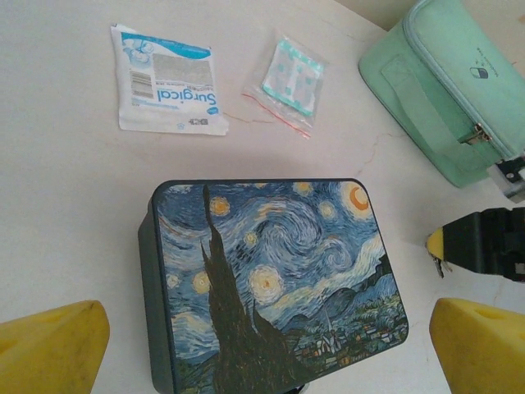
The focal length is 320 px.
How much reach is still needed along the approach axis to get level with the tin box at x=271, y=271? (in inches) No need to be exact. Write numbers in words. Four inches
